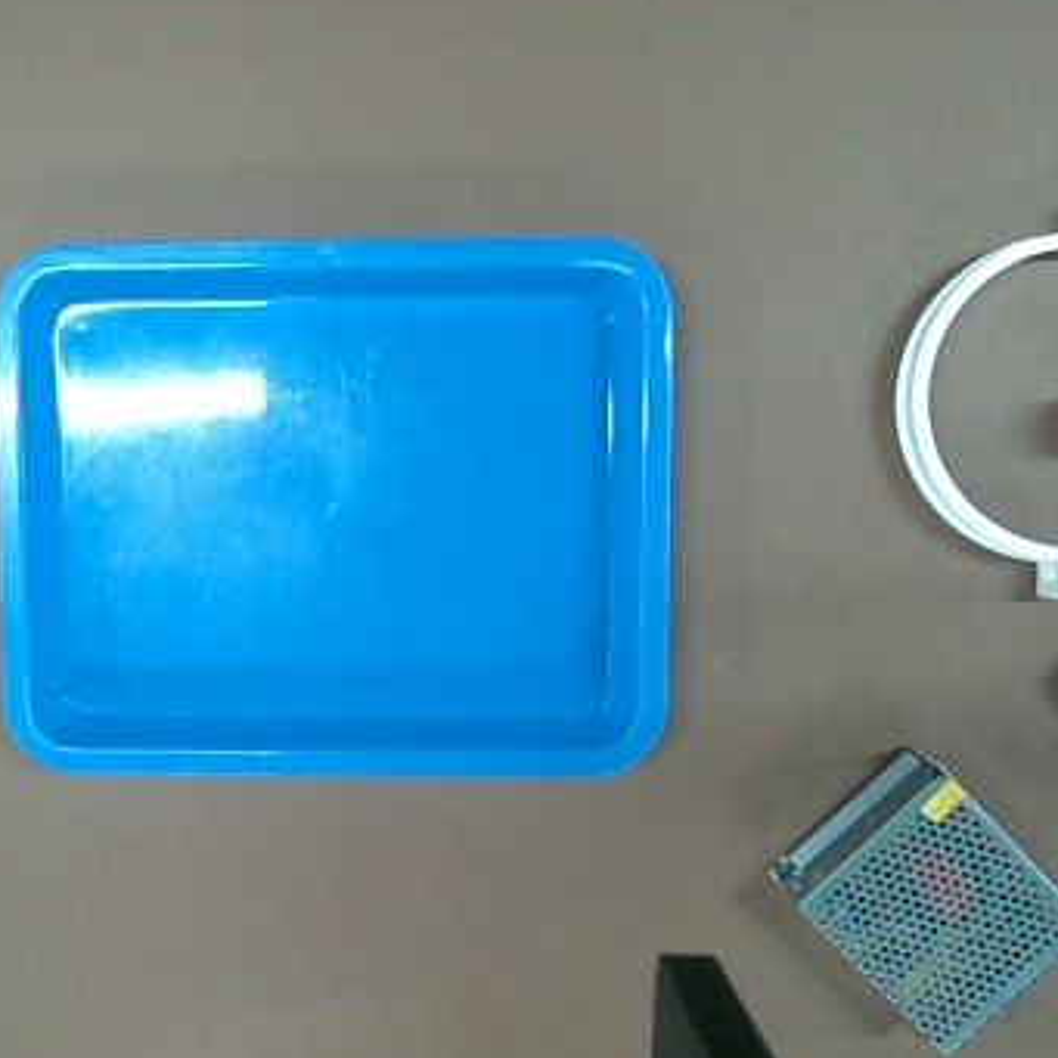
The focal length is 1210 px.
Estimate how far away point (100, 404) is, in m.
0.619
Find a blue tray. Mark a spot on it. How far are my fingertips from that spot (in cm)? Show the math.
Where the fingertips would meet: pixel (300, 1020), depth ~ 16.4 cm
Blue tray: pixel (336, 491), depth ~ 62.0 cm
Forward = object depth - fingertip depth = 62.0 - 16.4 = 45.6 cm
Right of the fingertips ~ -1.0 cm
Down from the fingertips ~ -10.0 cm
Total distance = sqrt(forward**2 + right**2 + down**2) = sqrt(45.6**2 + (-1.0)**2 + (-10.0)**2) = 46.7 cm
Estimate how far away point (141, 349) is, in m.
0.616
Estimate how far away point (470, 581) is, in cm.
62.1
